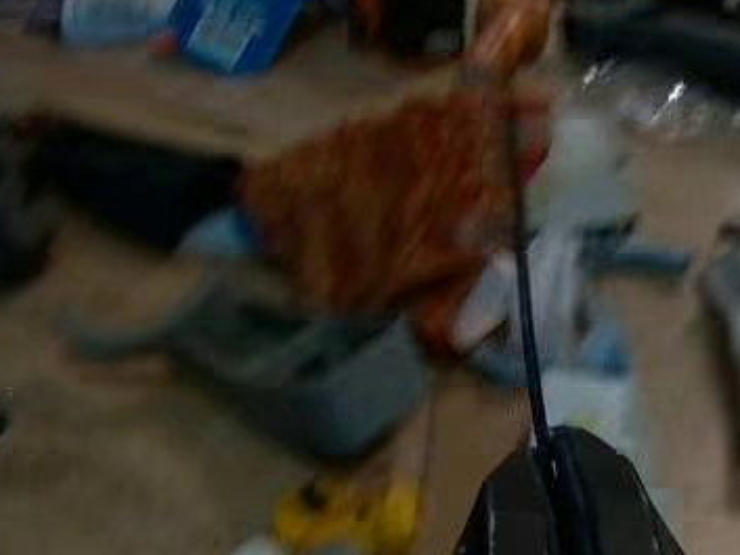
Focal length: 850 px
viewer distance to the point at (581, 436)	9 cm
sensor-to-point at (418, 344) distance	29 cm
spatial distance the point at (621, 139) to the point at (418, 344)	24 cm
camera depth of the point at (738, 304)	29 cm
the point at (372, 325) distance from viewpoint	28 cm
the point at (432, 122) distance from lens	31 cm
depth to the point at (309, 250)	33 cm
